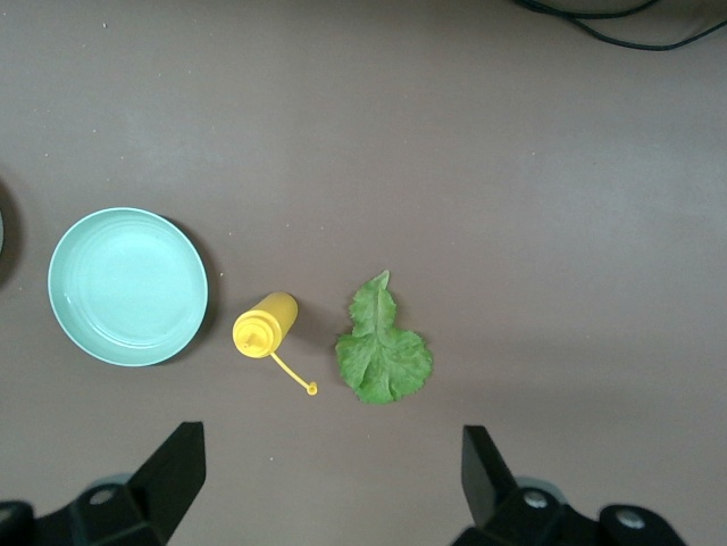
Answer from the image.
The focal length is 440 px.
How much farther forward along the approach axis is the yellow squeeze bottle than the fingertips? Approx. 256 millimetres
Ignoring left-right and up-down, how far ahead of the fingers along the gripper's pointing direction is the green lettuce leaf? Approx. 388 millimetres
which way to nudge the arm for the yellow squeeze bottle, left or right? Left
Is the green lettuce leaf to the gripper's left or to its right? Right
